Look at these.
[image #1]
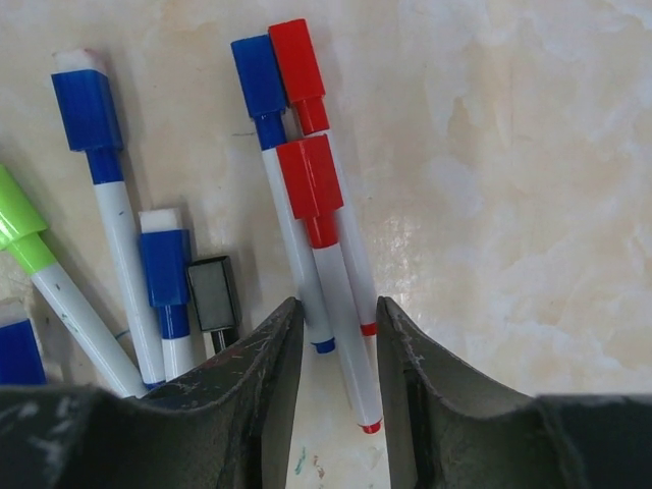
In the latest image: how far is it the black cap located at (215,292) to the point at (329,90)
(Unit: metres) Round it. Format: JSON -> {"answer_m": 0.08}
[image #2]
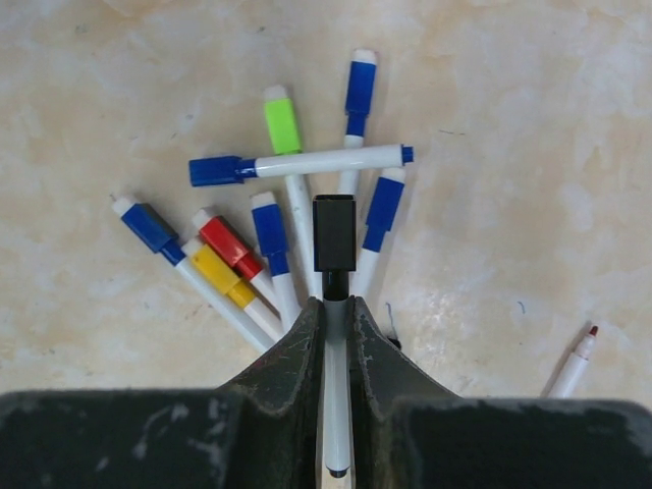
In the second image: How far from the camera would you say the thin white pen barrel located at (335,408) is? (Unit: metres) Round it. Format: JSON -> {"answer_m": 0.13}
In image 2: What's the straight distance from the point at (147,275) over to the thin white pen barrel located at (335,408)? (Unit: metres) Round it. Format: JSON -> {"answer_m": 0.14}
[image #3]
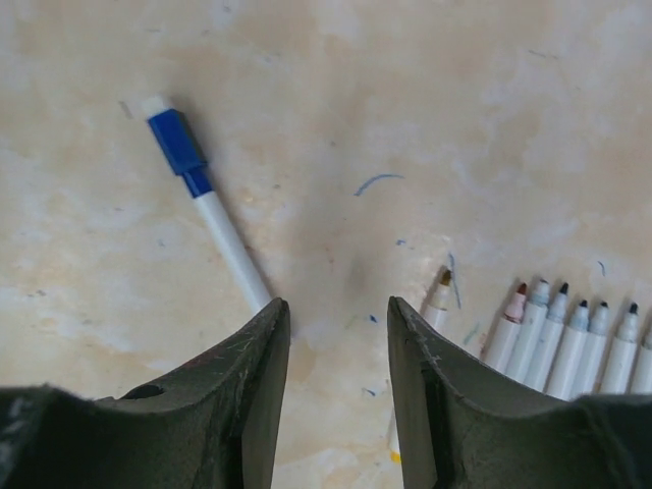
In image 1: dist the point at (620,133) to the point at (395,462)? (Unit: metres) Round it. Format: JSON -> {"answer_m": 0.14}
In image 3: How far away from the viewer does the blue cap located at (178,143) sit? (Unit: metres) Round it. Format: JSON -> {"answer_m": 0.17}
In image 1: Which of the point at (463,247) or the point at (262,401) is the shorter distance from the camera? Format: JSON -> {"answer": "point at (262,401)"}
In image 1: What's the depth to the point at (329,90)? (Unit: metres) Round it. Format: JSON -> {"answer_m": 0.15}
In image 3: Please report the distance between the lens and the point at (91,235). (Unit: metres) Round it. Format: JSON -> {"answer_m": 0.19}
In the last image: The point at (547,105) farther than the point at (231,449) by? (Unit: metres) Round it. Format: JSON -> {"answer_m": 0.11}
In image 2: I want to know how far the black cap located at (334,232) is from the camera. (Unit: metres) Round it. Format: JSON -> {"answer_m": 0.13}
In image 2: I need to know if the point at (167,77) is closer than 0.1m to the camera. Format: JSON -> {"answer": false}
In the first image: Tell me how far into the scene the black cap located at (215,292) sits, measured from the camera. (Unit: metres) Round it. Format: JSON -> {"answer_m": 0.14}
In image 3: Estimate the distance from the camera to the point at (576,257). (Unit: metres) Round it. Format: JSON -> {"answer_m": 0.19}
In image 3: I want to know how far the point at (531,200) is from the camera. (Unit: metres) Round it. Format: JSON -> {"answer_m": 0.18}
